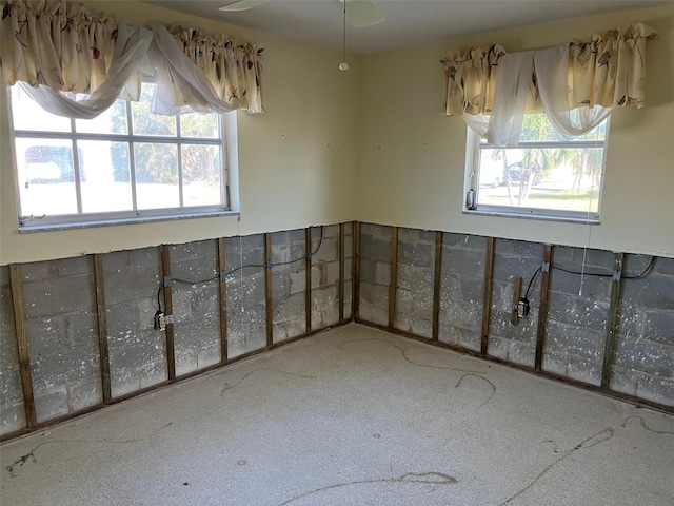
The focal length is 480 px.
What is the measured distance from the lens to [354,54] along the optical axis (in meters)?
4.29

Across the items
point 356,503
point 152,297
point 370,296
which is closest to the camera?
point 356,503

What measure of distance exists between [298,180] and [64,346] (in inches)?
82.4

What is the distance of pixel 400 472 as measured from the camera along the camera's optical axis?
248 centimetres

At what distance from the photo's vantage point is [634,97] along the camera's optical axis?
2.90 m

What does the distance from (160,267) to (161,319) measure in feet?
1.18

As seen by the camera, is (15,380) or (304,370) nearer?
(15,380)

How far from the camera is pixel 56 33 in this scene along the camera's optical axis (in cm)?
252

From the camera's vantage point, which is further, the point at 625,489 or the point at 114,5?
the point at 114,5

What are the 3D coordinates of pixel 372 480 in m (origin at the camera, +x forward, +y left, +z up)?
(2.43, -0.18, -1.14)

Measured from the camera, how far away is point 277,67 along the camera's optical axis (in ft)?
12.2

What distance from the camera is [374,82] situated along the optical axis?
4.29 m

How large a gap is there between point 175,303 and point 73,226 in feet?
2.81

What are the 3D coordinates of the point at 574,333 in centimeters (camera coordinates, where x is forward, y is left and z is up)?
(346, -170, -58)

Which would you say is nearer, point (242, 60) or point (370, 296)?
point (242, 60)

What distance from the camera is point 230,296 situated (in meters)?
3.71

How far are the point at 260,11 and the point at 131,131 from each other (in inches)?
43.8

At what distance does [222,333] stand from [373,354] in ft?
4.06

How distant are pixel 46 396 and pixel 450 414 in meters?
2.44

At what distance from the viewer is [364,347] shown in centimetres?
416

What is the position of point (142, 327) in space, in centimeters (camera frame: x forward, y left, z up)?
(323, 130, -50)

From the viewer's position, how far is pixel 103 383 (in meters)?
3.09

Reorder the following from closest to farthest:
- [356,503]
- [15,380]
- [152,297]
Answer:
[356,503] < [15,380] < [152,297]
